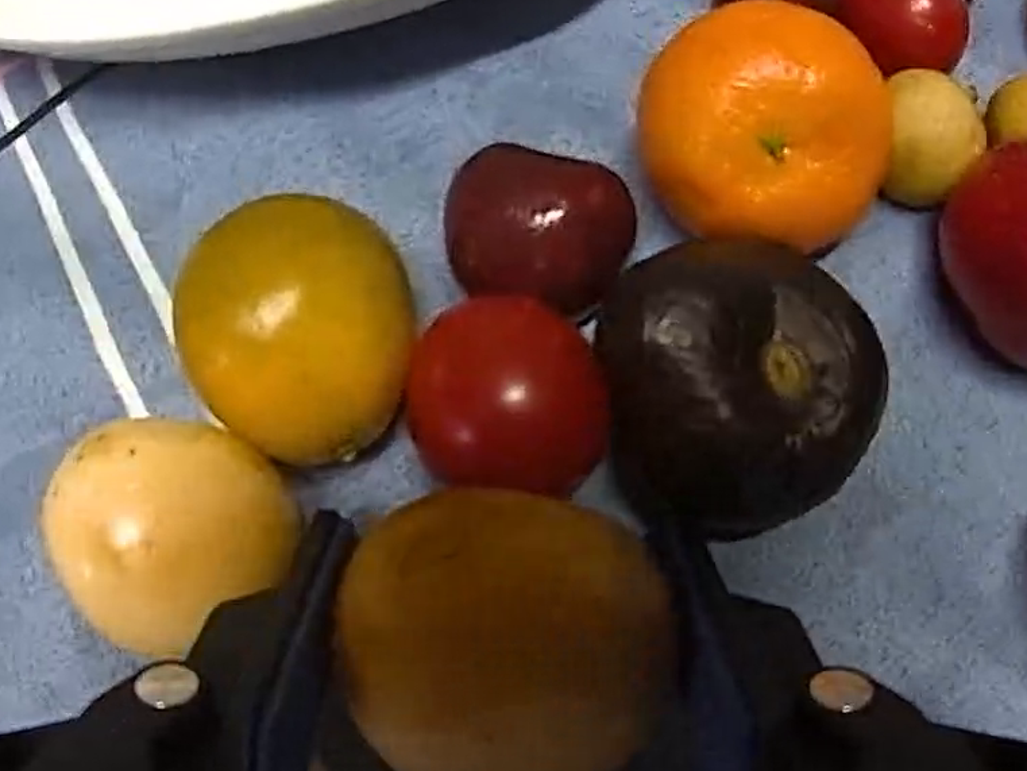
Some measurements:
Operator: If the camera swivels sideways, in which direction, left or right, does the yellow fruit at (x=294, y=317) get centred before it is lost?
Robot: left
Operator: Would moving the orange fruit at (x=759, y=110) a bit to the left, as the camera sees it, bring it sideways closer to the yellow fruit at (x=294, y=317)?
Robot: yes
